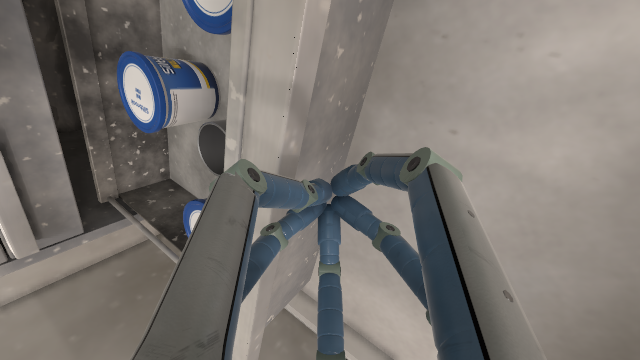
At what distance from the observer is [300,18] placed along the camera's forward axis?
0.442ft

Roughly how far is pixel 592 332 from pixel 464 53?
0.668 metres

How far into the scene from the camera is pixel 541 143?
1.744 feet

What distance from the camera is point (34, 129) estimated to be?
363 mm

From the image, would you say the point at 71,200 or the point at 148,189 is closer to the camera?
the point at 71,200

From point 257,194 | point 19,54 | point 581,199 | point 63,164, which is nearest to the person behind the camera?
point 257,194

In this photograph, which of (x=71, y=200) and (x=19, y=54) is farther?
(x=71, y=200)

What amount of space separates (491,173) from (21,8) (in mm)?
806

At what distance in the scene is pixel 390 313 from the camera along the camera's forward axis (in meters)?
0.874

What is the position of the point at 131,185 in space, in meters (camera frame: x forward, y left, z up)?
(0.573, 0.406, -0.012)

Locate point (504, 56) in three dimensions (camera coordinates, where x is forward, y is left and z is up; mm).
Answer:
(522, -362, 242)

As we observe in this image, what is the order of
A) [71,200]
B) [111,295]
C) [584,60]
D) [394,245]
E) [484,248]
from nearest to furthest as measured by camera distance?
1. [484,248]
2. [394,245]
3. [71,200]
4. [584,60]
5. [111,295]

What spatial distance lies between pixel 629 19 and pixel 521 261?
48.6cm

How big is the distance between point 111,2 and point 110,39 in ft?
0.178

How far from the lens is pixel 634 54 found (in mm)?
433

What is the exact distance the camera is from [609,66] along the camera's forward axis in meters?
0.452

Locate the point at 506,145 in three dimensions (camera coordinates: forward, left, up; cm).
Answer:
(56.4, -39.6, 7.3)

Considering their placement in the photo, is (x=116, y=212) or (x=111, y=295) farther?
(x=111, y=295)

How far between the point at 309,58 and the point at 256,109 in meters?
0.046

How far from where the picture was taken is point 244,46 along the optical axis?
0.156 m

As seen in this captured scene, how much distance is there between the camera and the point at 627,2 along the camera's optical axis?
1.382ft

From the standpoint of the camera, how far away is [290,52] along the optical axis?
5.64 inches

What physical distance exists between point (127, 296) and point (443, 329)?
1184mm
